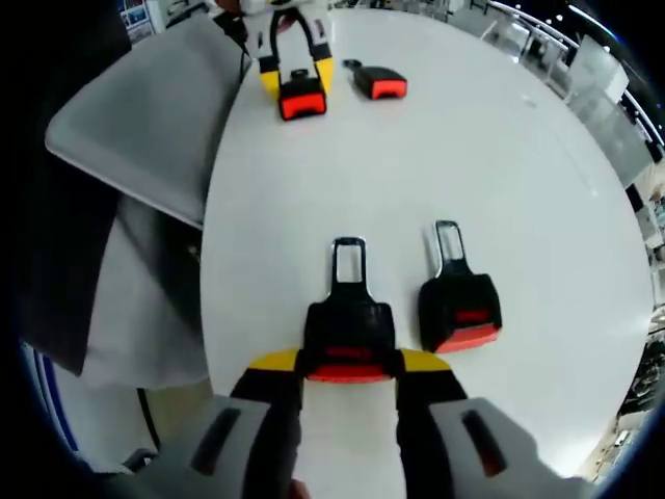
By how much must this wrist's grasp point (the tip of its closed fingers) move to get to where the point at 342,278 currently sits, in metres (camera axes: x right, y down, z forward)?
(-0.003, -0.046, 0.020)

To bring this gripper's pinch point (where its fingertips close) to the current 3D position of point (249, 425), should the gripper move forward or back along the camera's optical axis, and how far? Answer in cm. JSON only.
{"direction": "back", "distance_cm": 7.9}

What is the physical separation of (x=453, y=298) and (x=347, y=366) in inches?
2.76

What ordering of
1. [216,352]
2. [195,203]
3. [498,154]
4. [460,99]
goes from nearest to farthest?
[216,352] → [195,203] → [498,154] → [460,99]

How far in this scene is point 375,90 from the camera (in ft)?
0.657

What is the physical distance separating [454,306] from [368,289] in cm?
5.3

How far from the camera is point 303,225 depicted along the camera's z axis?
159 mm

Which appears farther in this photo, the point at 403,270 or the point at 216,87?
the point at 216,87

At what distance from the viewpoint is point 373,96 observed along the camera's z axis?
8.16 inches

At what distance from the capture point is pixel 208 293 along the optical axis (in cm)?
14.2

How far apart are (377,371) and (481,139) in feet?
0.870

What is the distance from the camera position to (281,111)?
0.196 metres

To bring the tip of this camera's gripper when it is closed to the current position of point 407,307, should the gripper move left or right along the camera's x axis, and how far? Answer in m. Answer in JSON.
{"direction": "right", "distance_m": 0.040}

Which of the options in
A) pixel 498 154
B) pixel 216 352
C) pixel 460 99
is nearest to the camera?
pixel 216 352

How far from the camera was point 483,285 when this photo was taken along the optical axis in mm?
115

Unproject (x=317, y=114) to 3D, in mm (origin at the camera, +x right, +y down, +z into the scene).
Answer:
(-26, -152, 205)

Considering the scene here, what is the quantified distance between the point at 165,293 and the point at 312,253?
176mm

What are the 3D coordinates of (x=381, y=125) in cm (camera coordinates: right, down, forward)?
(4.3, -13.4, 19.8)

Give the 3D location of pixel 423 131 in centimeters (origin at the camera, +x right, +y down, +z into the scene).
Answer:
(8.8, -13.1, 19.7)

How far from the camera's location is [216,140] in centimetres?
22.9

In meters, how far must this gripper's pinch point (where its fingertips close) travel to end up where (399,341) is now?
0.035

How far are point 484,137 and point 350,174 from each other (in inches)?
7.34

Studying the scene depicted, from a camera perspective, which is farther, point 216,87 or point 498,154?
point 216,87

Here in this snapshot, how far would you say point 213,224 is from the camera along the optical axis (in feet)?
0.532

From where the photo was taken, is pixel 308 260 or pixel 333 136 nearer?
pixel 308 260

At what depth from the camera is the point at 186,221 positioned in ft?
0.541

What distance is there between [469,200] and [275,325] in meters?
0.185
